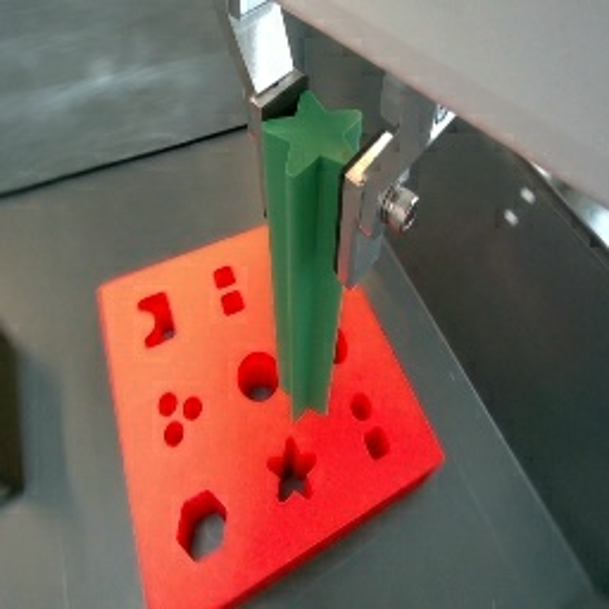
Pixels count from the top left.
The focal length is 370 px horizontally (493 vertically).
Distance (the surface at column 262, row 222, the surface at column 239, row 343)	17.0 cm
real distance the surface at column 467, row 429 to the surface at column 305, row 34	44.7 cm
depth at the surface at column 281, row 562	25.4 cm
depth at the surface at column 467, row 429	36.0 cm
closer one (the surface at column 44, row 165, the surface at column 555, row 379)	the surface at column 555, row 379
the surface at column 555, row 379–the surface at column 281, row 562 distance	25.3 cm
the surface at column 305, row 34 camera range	53.1 cm
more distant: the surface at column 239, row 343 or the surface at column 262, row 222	the surface at column 262, row 222
